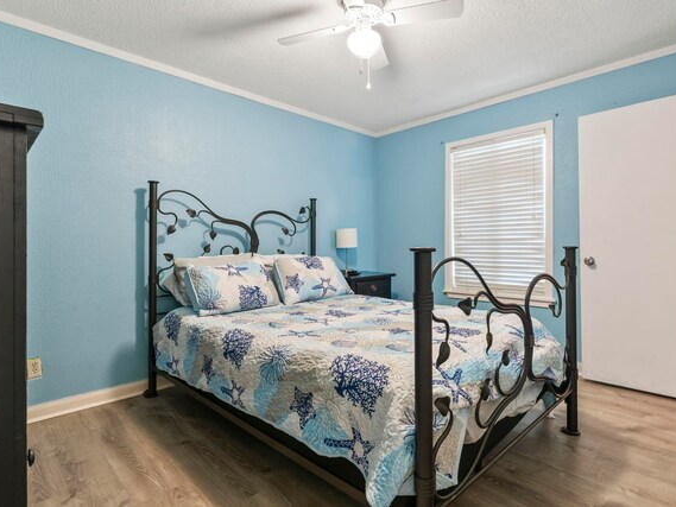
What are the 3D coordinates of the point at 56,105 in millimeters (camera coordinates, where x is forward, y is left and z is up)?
(2279, 1744, 918)

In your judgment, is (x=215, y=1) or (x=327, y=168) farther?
(x=327, y=168)

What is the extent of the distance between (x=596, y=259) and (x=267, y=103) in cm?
296

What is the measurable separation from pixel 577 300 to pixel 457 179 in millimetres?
1502

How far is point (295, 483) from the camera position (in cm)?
165

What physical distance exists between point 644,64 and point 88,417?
4406 millimetres

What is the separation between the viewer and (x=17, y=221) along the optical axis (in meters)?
0.69

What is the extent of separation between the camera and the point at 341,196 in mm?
4093

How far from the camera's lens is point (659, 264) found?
8.52 ft

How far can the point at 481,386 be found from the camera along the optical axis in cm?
138

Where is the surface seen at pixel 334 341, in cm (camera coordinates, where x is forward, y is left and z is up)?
(167, 2, -39)

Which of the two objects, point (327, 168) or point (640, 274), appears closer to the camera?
point (640, 274)

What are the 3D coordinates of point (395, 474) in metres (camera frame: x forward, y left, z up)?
(1.11, -0.17, -0.65)

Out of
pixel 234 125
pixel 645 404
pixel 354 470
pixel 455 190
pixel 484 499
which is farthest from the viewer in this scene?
pixel 455 190

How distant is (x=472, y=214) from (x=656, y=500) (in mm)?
2528

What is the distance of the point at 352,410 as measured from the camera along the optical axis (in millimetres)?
1280

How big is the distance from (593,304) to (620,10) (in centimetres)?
192

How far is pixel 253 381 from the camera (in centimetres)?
169

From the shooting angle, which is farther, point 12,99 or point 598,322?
point 598,322

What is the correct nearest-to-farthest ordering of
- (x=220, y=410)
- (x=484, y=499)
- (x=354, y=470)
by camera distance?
(x=354, y=470)
(x=484, y=499)
(x=220, y=410)

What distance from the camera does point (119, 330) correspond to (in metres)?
2.55

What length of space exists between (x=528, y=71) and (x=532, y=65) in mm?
95

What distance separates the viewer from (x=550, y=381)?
1.84 metres
